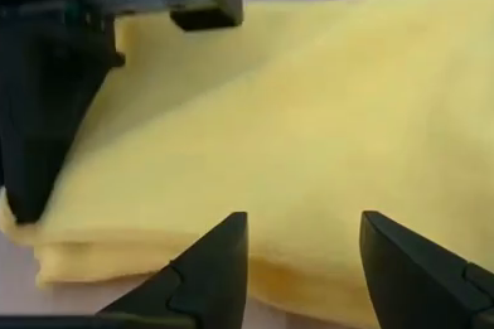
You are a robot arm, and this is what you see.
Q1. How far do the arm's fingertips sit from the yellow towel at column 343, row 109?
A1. 67 mm

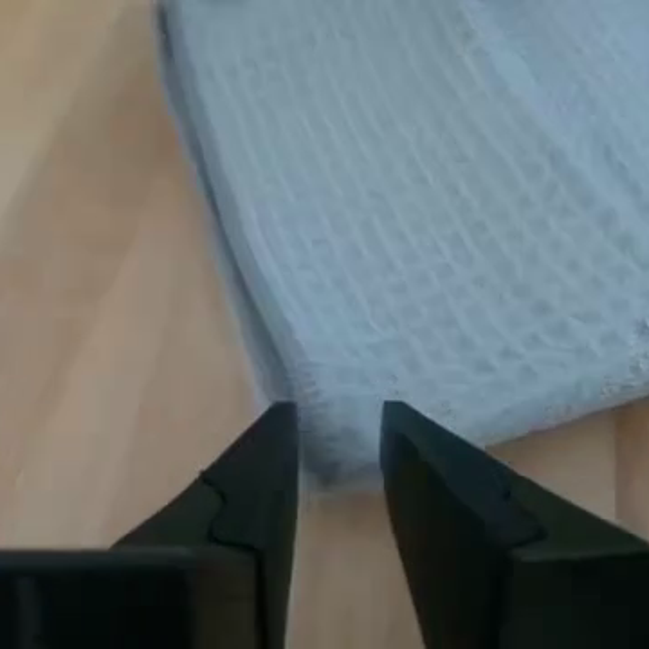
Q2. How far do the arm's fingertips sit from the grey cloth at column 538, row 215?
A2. 94 mm

